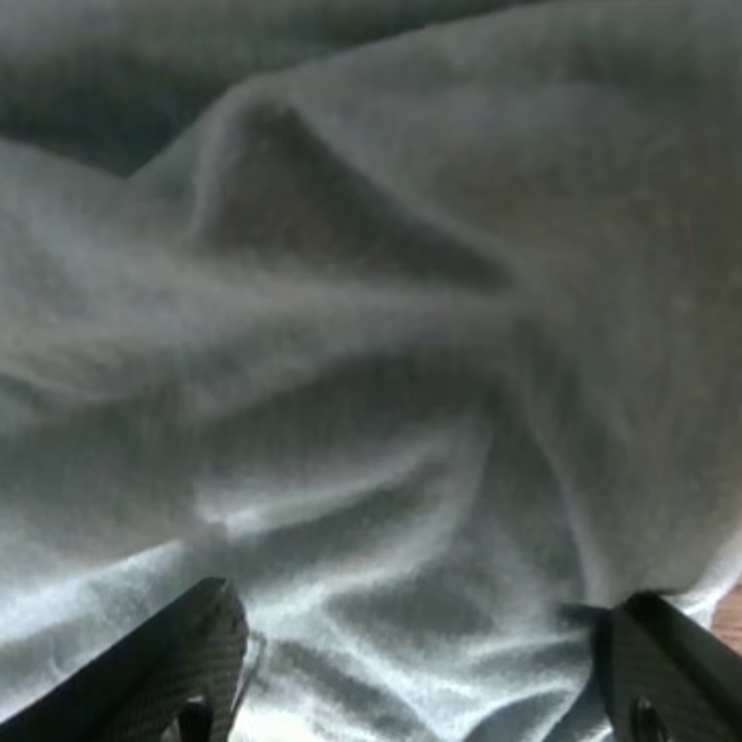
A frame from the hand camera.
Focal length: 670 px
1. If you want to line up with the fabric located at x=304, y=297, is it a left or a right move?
left
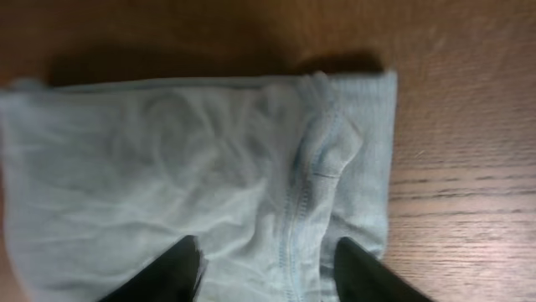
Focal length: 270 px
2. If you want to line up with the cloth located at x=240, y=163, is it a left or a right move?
left
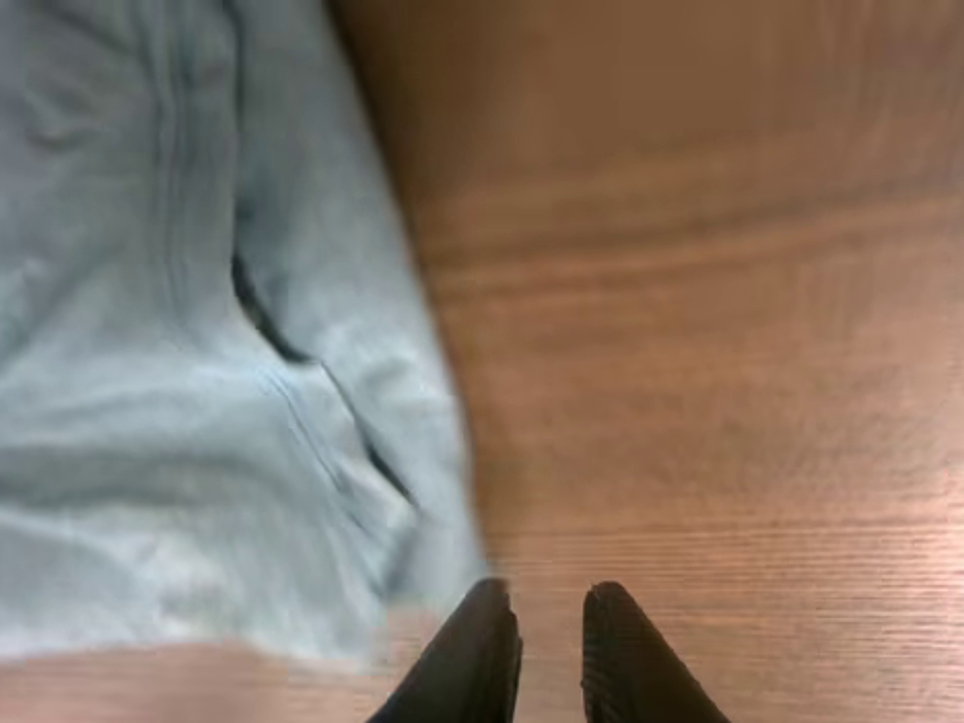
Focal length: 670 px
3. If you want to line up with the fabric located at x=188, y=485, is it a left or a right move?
left
